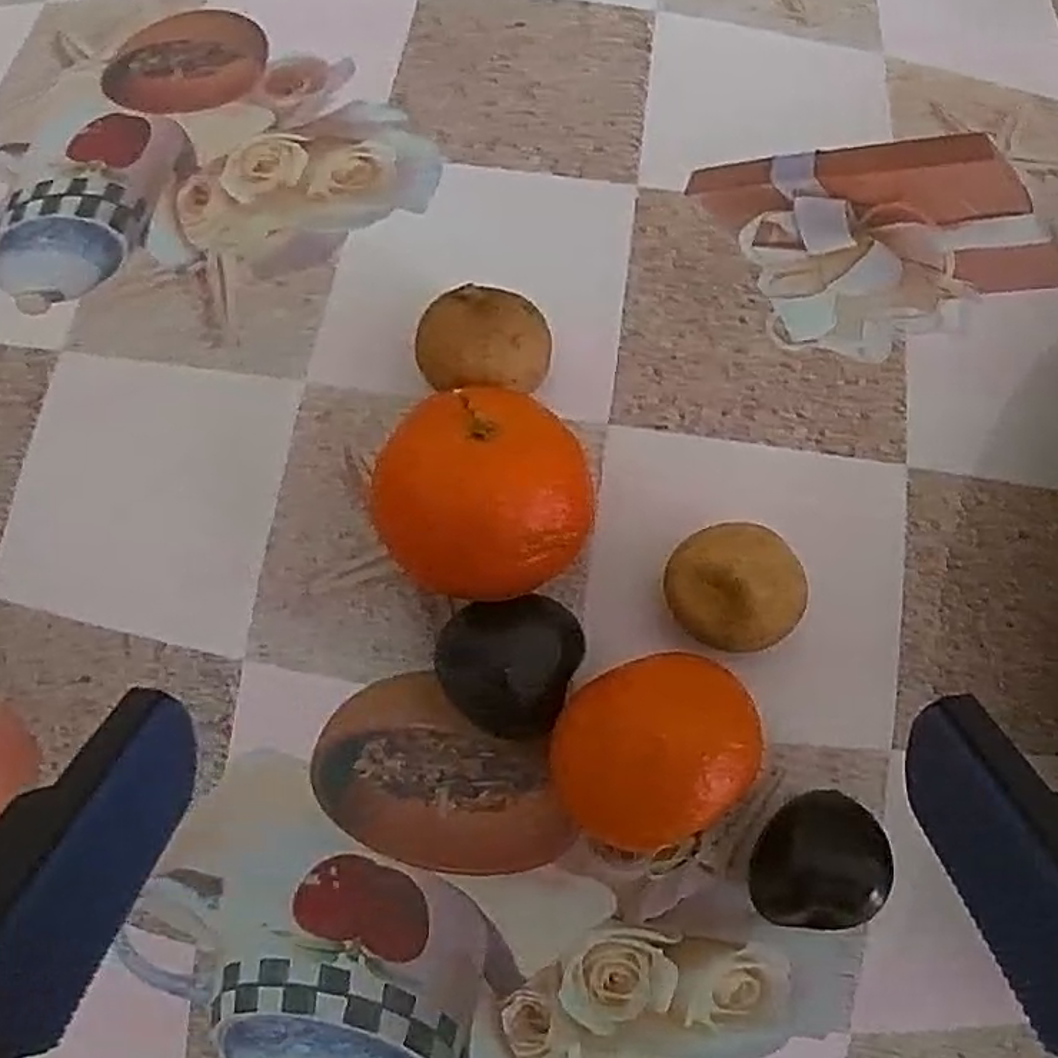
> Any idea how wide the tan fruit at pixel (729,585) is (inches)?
roughly 1.0 inches
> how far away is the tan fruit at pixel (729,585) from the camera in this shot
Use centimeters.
The tan fruit at pixel (729,585) sits about 15.3 centimeters away.
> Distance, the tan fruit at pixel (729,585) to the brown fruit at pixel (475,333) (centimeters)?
roughly 6.7 centimeters
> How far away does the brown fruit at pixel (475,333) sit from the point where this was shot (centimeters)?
16.8 centimeters.
